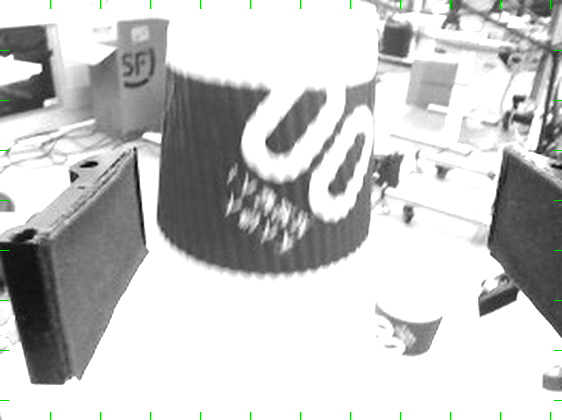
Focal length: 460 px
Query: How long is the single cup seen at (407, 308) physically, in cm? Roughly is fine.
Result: 10 cm
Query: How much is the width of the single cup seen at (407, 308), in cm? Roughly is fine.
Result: 7 cm
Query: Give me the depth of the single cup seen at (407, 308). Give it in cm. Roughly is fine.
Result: 42 cm
